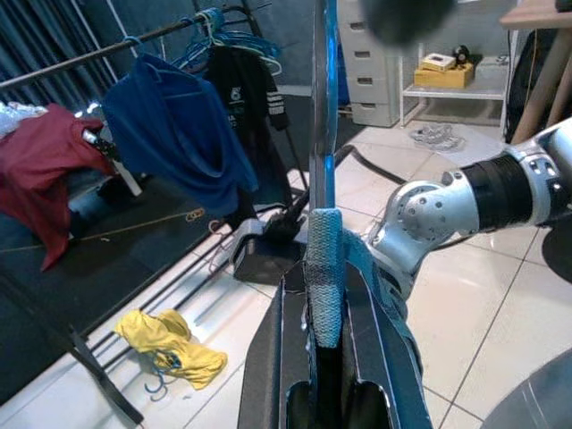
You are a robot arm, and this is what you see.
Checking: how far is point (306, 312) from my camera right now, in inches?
3.0 in
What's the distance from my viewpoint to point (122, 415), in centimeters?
92.9 cm
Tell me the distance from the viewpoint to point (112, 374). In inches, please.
39.8 in
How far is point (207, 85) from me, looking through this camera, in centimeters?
92.0 cm
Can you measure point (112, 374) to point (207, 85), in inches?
33.1 in
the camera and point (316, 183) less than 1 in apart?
no
